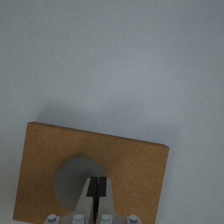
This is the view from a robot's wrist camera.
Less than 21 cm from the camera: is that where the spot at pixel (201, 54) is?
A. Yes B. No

B.

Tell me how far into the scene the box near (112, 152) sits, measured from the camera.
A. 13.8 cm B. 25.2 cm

B.

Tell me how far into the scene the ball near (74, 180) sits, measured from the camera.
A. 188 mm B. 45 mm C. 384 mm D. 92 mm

A.

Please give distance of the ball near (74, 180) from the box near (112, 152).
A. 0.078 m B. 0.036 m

A.

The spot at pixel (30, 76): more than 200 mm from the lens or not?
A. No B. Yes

B.

